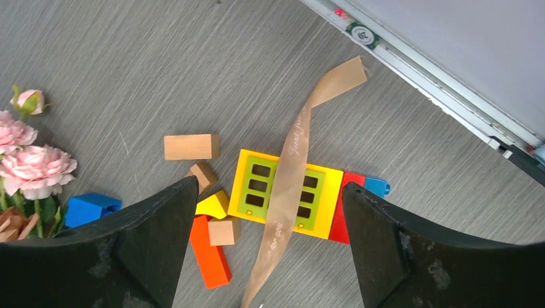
Would panning the wrist camera slightly right bring the pink bloom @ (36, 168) nearer the image centre? Answer in JSON.

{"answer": "no"}

If the arm must grab whichever item is horizontally nearer the left edge of the image, which does it take, the tan block @ (186, 147) or the blue block @ (91, 205)? Answer in JSON.

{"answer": "the blue block"}

In image pixels, stepping by dx = x of the pink bloom minus x of the tan block @ (186, 147) moves you which way, left or right? Answer in JSON.

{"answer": "left"}

Would the centre of the photo get closer to the blue block @ (91, 205) if the blue block @ (91, 205) were nudged slightly leftward? Answer in JSON.

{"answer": "no"}

